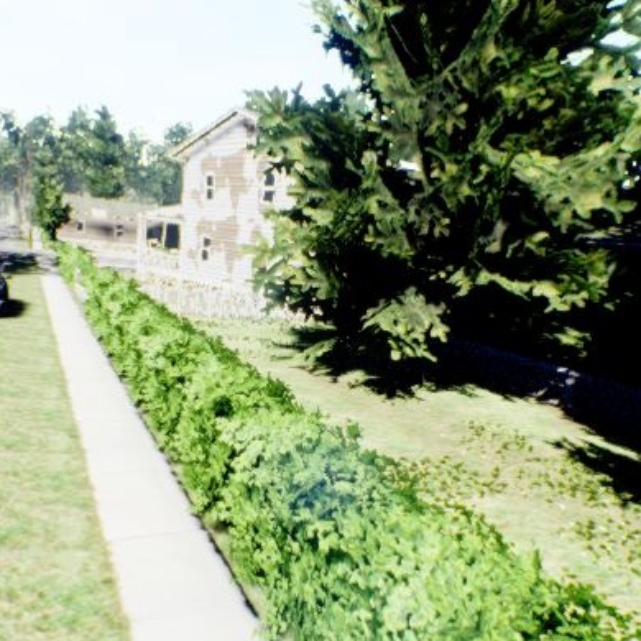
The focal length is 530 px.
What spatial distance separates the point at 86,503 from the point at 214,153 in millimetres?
27601

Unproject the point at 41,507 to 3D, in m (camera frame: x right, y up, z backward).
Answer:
(-3.42, -2.30, -6.00)

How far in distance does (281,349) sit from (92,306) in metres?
6.33

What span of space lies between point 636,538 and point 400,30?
12491 millimetres

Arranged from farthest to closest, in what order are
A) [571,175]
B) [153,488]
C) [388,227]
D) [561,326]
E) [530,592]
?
[561,326] → [388,227] → [571,175] → [153,488] → [530,592]

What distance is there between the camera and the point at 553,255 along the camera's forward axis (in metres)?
12.1

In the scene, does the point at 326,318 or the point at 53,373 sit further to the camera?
the point at 326,318

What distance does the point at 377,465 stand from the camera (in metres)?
4.84

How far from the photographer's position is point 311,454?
4.71 meters

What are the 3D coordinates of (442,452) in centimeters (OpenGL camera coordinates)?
(235, -260, -1013)

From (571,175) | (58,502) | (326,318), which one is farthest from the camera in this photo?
(326,318)

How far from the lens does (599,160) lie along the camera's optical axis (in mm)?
10986

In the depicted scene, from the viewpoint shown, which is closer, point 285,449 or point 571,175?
point 285,449

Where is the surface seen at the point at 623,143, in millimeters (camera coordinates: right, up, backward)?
(5568, 3177, -10658)

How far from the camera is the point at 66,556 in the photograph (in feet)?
16.8

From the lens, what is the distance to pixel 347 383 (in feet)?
47.5

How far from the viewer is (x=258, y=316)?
80.8 feet

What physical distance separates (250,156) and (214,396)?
25.2 metres

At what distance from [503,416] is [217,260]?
21545 mm

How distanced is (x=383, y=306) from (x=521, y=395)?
5.43 metres

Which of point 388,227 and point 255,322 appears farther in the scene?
point 255,322

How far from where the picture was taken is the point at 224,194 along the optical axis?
30.6 m

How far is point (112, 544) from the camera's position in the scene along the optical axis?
5.46 metres
